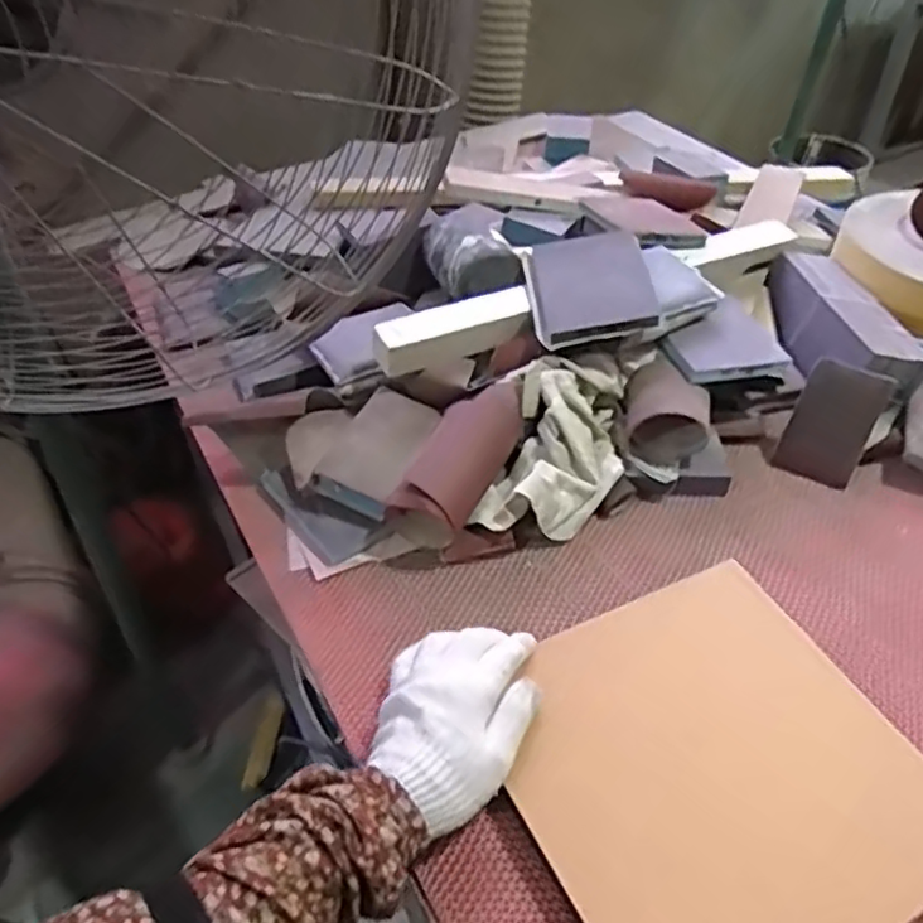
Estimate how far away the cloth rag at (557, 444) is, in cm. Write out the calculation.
Edge pixels: (608, 356), (541, 534)
True span ≈ 16.7 cm
Span in the image = √((608 − 541)² + (534 − 356)²) = 190 px
Focal length ≈ 770 px
Distance from the camera = focal length × true span ÷ span in the image = 770 × 16.7 ÷ 190 = 67.7 cm
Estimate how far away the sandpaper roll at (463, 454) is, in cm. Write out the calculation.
Edge pixels: (513, 380), (408, 540)
True span ≈ 16.5 cm
Span in the image = √((513 − 408)² + (540 − 380)²) = 191 px
Distance from the camera = focal length × true span ÷ span in the image = 770 × 16.5 ÷ 191 = 66.5 cm
